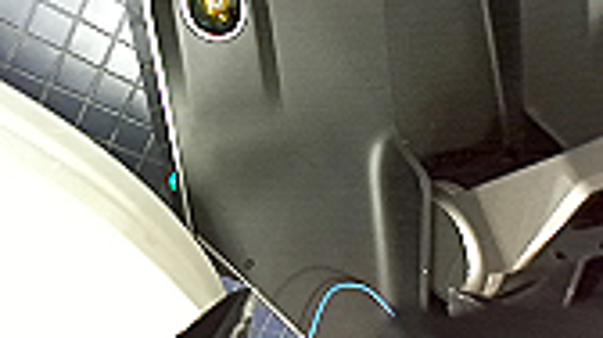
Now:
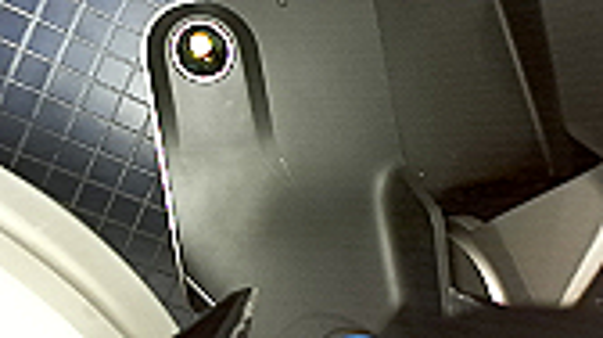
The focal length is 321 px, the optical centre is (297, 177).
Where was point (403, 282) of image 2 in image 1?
[389, 236]
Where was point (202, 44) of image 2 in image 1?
[217, 0]
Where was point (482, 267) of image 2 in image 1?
[461, 224]
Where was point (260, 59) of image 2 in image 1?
[270, 21]
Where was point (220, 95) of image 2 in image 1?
[231, 56]
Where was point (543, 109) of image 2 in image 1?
[509, 86]
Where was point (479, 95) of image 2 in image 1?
[459, 70]
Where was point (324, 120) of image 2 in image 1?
[329, 87]
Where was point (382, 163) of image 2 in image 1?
[377, 130]
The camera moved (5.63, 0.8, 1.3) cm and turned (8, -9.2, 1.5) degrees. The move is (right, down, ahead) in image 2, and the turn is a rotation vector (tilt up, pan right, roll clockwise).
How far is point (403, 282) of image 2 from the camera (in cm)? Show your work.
Same point in image 1: (389, 236)
Lens distortion: small
Corrected for the turn = (389, 236) rotated by (-8, 9.2, -1.5) degrees = (455, 286)
Shift in x = 455 − 403 = 52 px
Pixels from centre = 455 − 297 = 158 px
Depth = (focal length × move right − pixels from centre × move ahead) ÷ shift = (321 × 5.63 − 158 × 1.3) ÷ 52 = (1807.23 − 205.4) ÷ 52 = 1601.83 ÷ 52 = 30.8 cm
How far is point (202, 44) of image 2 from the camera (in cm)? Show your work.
Same point in image 1: (217, 0)
Lens distortion: small
Corrected for the turn = (217, 0) rotated by (-8, 9.2, -1.5) degrees = (270, 60)
Shift in x = 270 − 202 = 68 px
Pixels from centre = 270 − 297 = -27 px
Depth = (focal length × move right − pixels from centre × move ahead) ÷ shift = (321 × 5.63 − (-27) × 1.3) ÷ 68 = (1807.23 − (-35.1)) ÷ 68 = 1842.33 ÷ 68 = 27.1 cm
